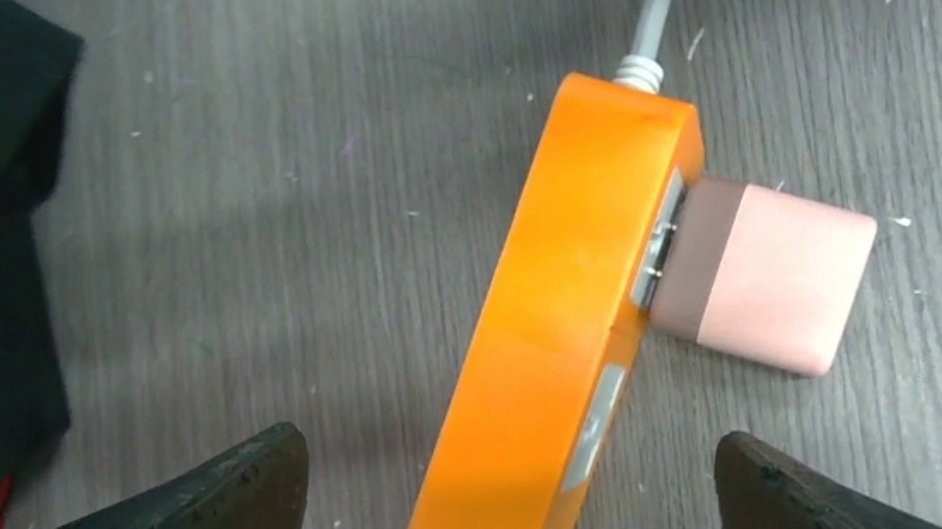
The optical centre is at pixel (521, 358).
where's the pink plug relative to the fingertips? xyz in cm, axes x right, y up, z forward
(6.1, 4.1, 2.7)
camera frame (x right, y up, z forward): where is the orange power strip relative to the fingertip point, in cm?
(2.5, 6.5, 1.7)
